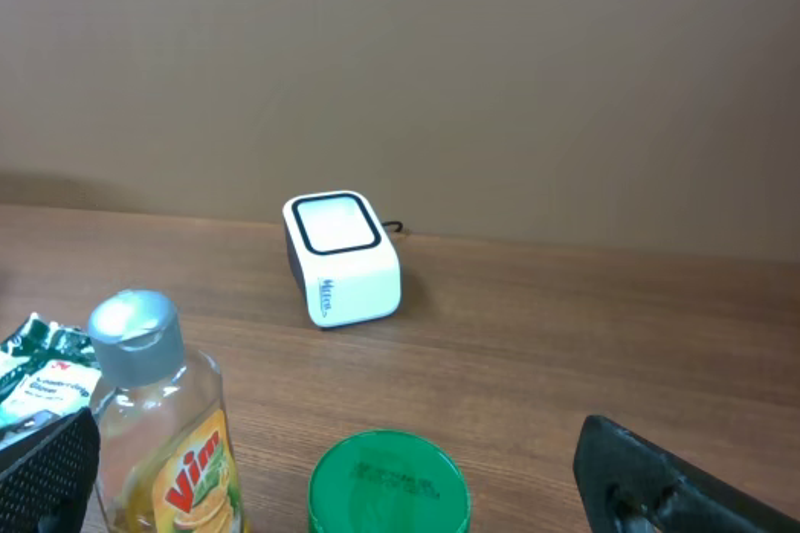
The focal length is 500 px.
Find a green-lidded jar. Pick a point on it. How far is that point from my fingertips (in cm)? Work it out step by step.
Where the fingertips would meet: at (335, 439), depth: about 9.5 cm
Green-lidded jar: at (388, 487), depth: about 20.2 cm
Forward = object depth - fingertip depth = 20.2 - 9.5 = 10.7 cm
Right of the fingertips: about 2.1 cm
Down from the fingertips: about 6.0 cm
Straight-line distance = sqrt(forward^2 + right^2 + down^2) = sqrt(10.7^2 + 2.1^2 + 6.0^2) = 12.4 cm
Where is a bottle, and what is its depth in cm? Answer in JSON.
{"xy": [167, 469], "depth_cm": 18.9}
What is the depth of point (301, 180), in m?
0.649
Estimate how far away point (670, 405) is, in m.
0.353
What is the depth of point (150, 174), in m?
0.706
